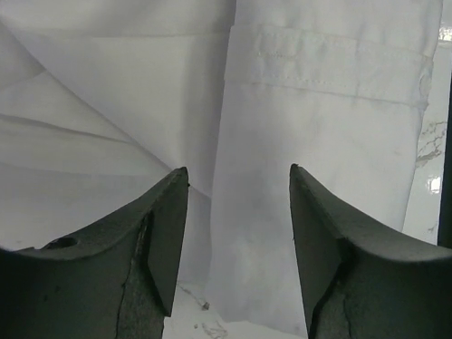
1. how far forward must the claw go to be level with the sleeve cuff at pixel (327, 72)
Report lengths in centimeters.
5.5 centimeters
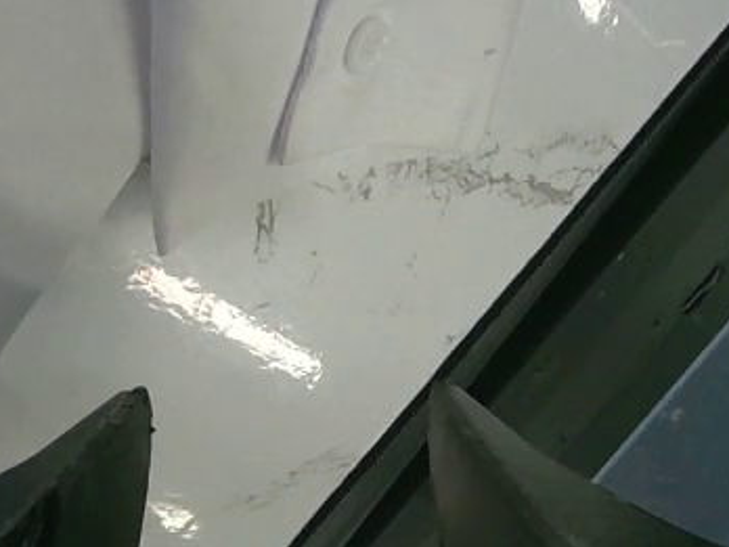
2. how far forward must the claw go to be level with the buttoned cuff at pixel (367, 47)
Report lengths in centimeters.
5.6 centimeters
